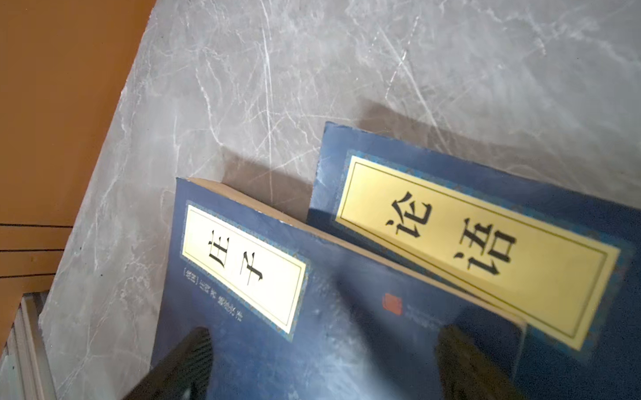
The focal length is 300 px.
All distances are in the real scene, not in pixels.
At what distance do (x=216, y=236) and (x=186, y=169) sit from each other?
0.095 m

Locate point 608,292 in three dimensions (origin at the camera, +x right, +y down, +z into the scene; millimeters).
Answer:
(80, 24, 84)

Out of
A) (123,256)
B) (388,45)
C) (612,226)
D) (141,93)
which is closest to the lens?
(612,226)

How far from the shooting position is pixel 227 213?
0.534 ft

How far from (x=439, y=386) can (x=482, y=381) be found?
0.111 ft

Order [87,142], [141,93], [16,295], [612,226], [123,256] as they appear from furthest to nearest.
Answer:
[16,295] → [87,142] → [141,93] → [123,256] → [612,226]

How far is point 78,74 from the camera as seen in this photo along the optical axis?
340mm

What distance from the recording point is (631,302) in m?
0.081

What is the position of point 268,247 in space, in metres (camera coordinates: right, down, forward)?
(-0.025, 0.021, 0.146)

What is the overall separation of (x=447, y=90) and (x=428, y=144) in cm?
2.4

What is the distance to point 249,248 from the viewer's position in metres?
0.152

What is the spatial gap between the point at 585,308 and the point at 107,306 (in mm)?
341

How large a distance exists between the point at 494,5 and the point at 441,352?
131 millimetres

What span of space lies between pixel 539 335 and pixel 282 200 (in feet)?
0.421

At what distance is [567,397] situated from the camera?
0.296 feet

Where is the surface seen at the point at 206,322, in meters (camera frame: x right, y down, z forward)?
(-0.064, 0.063, 0.172)

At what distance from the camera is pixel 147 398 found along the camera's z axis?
7.0 centimetres

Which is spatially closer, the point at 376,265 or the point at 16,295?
the point at 376,265

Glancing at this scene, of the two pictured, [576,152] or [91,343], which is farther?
[91,343]

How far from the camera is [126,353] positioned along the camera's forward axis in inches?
10.02

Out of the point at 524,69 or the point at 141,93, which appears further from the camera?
the point at 141,93

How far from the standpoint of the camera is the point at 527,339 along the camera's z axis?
9.6 centimetres

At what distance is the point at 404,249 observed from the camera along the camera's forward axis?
0.390ft
